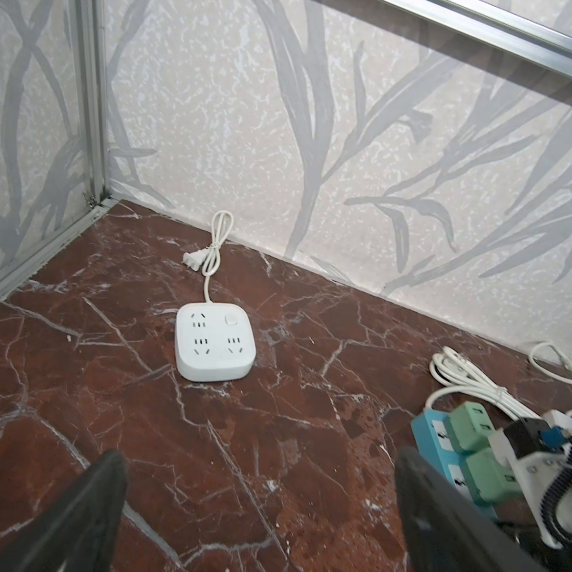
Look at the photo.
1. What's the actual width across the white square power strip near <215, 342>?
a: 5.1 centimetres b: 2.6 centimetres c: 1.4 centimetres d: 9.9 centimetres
d
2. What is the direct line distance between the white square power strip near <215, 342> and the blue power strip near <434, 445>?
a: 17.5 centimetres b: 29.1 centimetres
b
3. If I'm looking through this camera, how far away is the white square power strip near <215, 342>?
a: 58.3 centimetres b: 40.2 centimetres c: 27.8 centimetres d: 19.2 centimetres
b
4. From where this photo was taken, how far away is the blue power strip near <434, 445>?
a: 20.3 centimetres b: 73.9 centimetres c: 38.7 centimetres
c
